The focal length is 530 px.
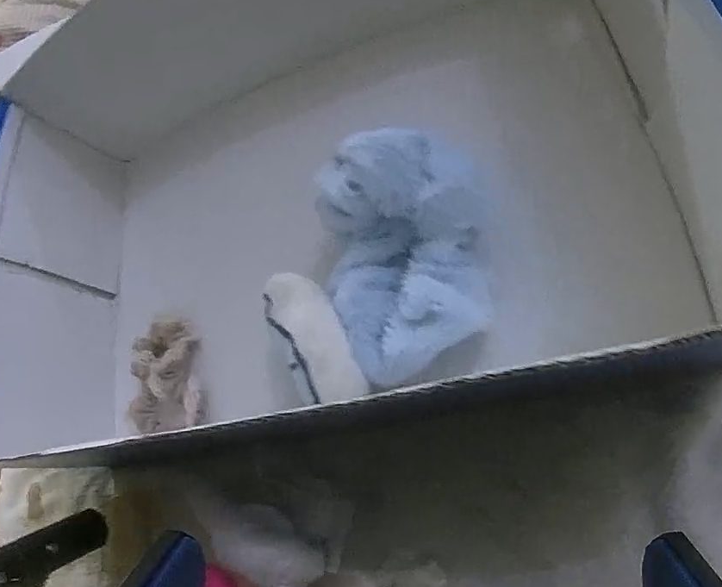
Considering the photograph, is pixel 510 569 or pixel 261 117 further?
pixel 261 117

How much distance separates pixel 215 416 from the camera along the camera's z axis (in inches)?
10.10

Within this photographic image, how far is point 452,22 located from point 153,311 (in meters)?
0.236

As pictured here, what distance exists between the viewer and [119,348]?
1.026ft

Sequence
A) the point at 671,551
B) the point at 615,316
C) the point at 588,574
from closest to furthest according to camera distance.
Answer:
the point at 671,551
the point at 588,574
the point at 615,316

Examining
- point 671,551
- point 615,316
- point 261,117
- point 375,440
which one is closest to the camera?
point 671,551

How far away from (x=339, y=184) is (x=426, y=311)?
59mm

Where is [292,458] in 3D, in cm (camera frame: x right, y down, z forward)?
(-3.1, 7.1, 22.4)

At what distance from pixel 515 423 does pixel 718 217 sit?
0.346 ft

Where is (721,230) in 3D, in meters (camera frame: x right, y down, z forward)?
(0.115, -0.025, 0.143)

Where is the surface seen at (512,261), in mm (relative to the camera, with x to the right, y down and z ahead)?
(61, -14, 211)

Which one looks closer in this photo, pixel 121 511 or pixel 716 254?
pixel 716 254

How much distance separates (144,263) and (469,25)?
23.8 centimetres

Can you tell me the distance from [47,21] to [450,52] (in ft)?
1.840

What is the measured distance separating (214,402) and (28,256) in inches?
5.77

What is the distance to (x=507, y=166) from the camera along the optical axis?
0.736 ft

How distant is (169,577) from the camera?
89 mm

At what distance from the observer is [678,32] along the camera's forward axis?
0.129 m

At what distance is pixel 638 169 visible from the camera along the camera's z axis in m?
0.197

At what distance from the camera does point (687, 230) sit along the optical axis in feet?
0.597

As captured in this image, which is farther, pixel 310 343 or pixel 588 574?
pixel 310 343

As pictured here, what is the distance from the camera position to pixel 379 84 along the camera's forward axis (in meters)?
0.272

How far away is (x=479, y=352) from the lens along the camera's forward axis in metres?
0.206
